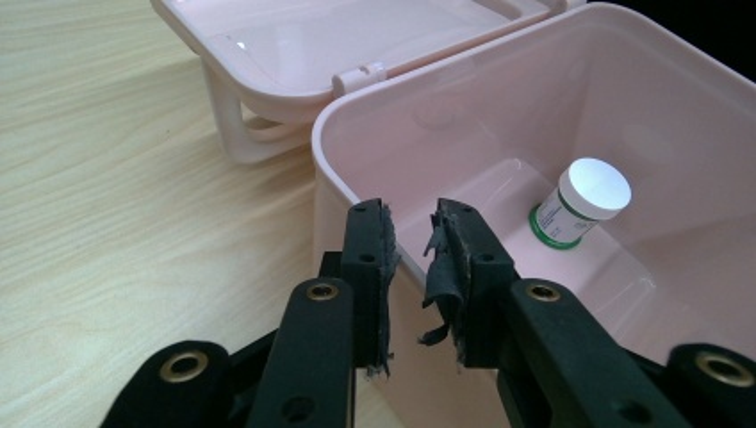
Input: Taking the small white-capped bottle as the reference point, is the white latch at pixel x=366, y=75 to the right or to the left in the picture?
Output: Left.
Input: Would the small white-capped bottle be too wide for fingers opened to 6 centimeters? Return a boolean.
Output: False
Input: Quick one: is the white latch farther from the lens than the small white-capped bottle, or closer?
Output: Closer.
